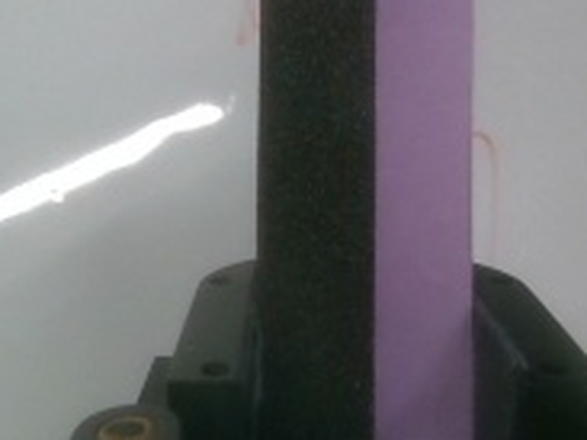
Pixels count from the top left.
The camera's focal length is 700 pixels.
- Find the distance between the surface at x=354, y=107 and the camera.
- 7.8 cm
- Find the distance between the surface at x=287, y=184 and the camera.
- 7.8 cm
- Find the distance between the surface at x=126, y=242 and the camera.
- 19.9 cm
